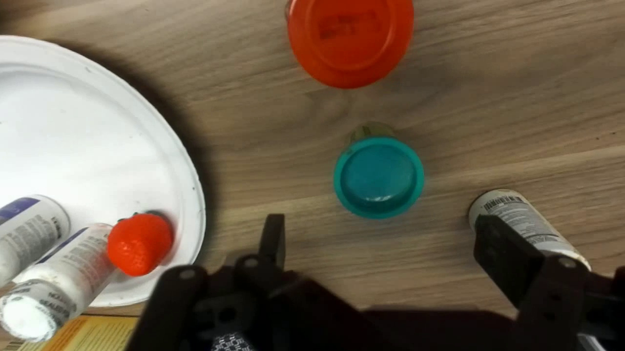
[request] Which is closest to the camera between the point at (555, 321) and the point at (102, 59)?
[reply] The point at (555, 321).
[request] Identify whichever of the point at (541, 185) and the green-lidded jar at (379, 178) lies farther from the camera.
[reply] The point at (541, 185).
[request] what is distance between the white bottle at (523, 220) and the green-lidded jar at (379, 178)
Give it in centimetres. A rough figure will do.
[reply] 9 centimeters.
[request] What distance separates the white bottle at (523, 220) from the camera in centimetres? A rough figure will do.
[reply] 22 centimeters.
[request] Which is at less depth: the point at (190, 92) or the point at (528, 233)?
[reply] The point at (528, 233).
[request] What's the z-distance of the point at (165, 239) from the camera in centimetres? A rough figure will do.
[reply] 27 centimeters.
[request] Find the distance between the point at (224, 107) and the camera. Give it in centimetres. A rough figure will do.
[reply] 25 centimeters.
